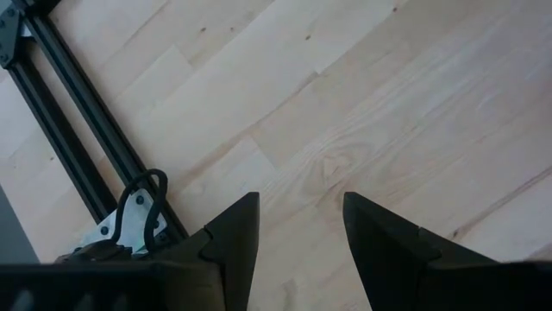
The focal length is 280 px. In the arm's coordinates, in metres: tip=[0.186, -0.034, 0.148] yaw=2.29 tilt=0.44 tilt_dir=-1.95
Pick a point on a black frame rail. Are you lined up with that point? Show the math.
Black frame rail: pixel (79, 157)
Where the gripper would land: (325, 184)
Error right in the picture ≈ -0.278 m
Error up in the picture ≈ 0.029 m
Picture right, in the arm's axes = (cos(yaw), sin(yaw)) = (cos(2.29), sin(2.29)) = (-0.659, 0.752)
Picture up, in the arm's axes = (-sin(yaw), cos(yaw)) = (-0.752, -0.659)
Move = error right · picture right + error up · picture up = -0.278 · (-0.659, 0.752) + 0.029 · (-0.752, -0.659) = (0.161, -0.228) m
Target = tip + move = (0.186, -0.034) + (0.161, -0.228) = (0.347, -0.262) m
Length of the move = √(0.161² + (-0.228)²) = 0.279 m
Lined up (within 0.02 m)? 0.279 ≥ 0.02, so no
